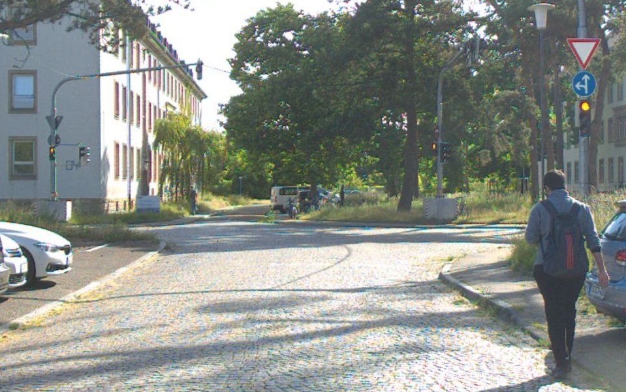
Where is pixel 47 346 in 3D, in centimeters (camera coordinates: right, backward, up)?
(-269, -1084, -145)

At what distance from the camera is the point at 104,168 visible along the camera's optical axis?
59.1m

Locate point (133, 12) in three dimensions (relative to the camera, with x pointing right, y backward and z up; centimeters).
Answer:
(-463, -2736, 450)

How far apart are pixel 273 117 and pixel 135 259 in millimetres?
41646

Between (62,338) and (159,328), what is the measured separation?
115 centimetres

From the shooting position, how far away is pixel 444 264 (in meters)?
22.3

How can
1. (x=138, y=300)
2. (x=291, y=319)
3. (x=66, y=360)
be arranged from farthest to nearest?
(x=138, y=300) > (x=291, y=319) > (x=66, y=360)

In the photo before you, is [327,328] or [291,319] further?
[291,319]

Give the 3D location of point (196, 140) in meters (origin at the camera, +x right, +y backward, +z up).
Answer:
(-8.52, -77.37, 3.90)

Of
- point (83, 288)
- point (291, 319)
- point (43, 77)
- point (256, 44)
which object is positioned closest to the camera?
point (291, 319)

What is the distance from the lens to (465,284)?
54.2 ft

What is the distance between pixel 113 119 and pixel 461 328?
52420mm

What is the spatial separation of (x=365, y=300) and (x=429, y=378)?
20.8ft

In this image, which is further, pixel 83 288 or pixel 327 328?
pixel 83 288

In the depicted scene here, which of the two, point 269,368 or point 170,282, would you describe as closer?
point 269,368

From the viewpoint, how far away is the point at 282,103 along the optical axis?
69.5 m

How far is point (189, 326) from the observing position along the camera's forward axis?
12007 mm

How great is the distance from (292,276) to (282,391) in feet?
35.4

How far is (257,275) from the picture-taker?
19.2 meters

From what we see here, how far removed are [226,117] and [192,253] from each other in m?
42.6

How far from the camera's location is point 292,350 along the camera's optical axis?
10017mm

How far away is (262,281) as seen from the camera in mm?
17793

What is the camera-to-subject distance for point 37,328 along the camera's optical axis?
12758 mm
